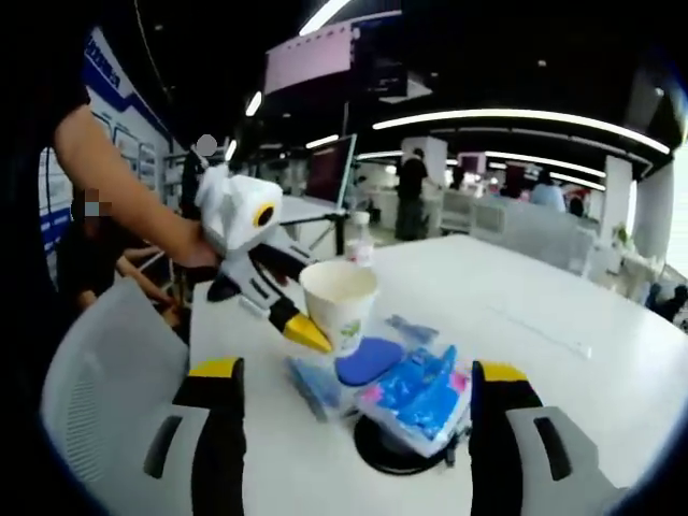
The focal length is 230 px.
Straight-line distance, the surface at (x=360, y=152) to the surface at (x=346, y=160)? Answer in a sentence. I get 5306 mm.
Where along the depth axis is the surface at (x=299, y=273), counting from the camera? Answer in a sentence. That's 249 mm.
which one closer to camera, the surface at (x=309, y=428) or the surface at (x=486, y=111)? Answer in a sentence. The surface at (x=309, y=428) is closer to the camera.
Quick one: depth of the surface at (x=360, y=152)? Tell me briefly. About 5320 mm from the camera.
